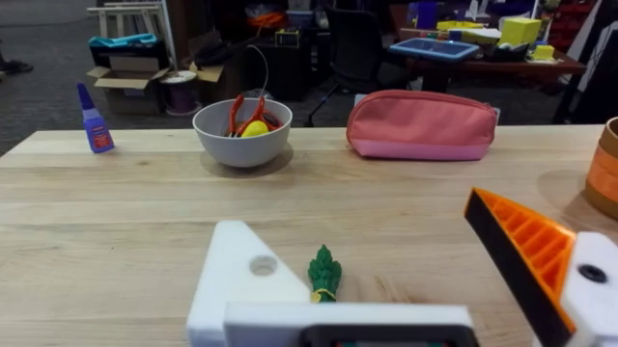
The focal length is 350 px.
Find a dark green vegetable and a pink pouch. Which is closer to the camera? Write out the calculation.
Dark green vegetable: pixel (323, 273), depth ≈ 35.6 cm
Pink pouch: pixel (420, 122), depth ≈ 56.0 cm
Compare the depths: 35.6 < 56.0
Closer: dark green vegetable
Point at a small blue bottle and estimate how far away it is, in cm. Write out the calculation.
Location: (96, 121)
Opposite edges: (81, 83), (104, 152)
Span in the image = sqrt((104 - 81)^2 + (152 - 83)^2) = 73 px
Real span ≈ 11.7 cm
Depth = focal length * real span / span in the image = 350 * 11.7 / 73 = 56.1 cm
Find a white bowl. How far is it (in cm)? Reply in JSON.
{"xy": [243, 151], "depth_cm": 51.4}
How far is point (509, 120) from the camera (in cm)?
276.4
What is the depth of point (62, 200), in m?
0.497
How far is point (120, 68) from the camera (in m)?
3.208
